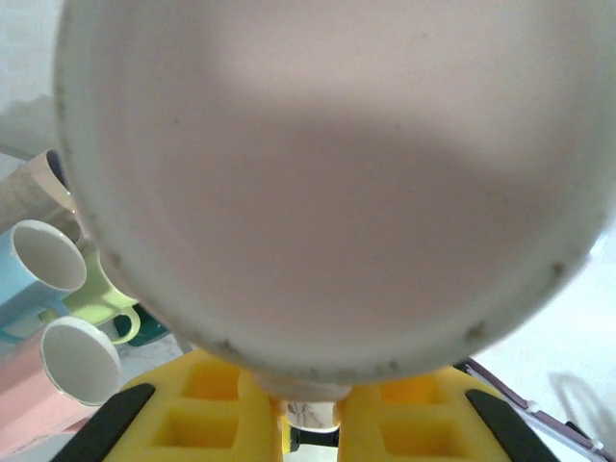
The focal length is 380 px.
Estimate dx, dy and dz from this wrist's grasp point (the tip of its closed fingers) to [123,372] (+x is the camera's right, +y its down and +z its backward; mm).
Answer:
(-255, 168, -422)

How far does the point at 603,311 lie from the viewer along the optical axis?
668 millimetres

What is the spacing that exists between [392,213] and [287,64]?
24 millimetres

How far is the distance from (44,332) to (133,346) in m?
0.293

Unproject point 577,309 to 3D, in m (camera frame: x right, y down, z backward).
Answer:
(0.489, 0.145, -0.674)

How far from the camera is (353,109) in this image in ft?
0.164

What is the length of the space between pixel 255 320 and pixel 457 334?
25 millimetres

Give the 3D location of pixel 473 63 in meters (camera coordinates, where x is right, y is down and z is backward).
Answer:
(0.023, -0.023, -0.051)

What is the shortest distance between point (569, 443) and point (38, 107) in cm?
77.8

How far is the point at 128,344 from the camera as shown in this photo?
56.3 cm

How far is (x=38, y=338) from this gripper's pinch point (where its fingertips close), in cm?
28.9

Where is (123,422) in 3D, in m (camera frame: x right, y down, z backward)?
(-0.027, 0.028, -0.054)

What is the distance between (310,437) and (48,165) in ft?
1.431

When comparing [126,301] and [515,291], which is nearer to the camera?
[515,291]

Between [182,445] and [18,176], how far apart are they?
49.7 centimetres

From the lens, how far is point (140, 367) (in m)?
0.554

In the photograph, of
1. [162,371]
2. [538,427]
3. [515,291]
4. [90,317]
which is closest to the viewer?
[515,291]

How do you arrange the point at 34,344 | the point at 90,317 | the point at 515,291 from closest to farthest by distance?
the point at 515,291
the point at 34,344
the point at 90,317

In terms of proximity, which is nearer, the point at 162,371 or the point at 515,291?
the point at 515,291

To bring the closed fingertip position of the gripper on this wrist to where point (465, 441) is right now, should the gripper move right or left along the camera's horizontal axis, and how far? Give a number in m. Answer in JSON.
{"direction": "right", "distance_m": 0.021}

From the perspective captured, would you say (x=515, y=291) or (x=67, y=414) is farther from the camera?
(x=67, y=414)

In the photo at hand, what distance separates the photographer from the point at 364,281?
4.9 centimetres

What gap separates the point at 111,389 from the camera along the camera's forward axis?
0.323 meters

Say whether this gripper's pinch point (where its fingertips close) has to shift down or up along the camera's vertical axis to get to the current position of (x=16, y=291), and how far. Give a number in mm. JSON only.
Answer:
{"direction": "down", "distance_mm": 26}

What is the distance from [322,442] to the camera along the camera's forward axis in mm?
171

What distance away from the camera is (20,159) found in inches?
23.43

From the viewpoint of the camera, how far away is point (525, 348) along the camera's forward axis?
0.681 meters
